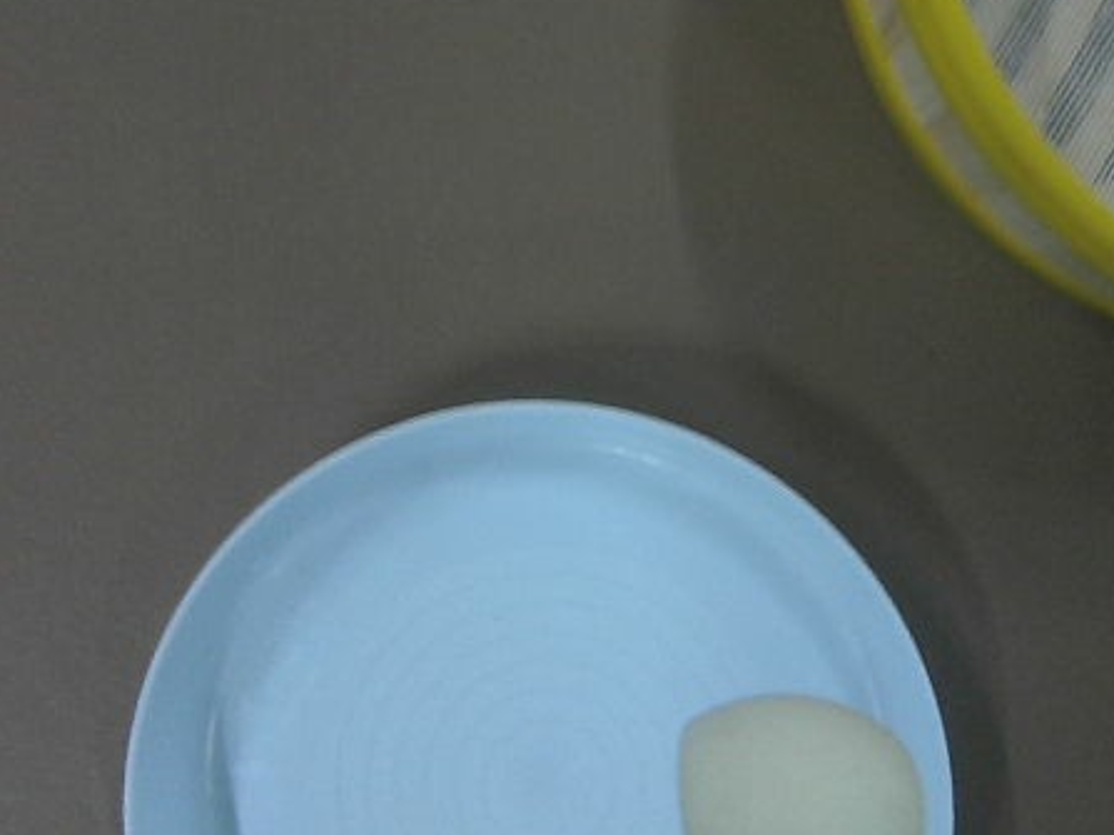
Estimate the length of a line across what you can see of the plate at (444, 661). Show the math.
Real size ~ 16.9 cm
Edge pixels: (160, 640), (913, 640)
Size in pixels = 913 - 160 = 753 px
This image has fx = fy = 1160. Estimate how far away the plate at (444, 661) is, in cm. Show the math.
Depth = focal length * real size / size in pixels = 1160 * 16.9 / 753 = 26.0 cm
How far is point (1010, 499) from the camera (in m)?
0.27
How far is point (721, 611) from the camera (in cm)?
26.6
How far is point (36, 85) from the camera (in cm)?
27.3
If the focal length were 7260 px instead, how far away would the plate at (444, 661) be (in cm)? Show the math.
Depth = focal length * real size / size in pixels = 7260 * 16.9 / 753 = 162.9 cm
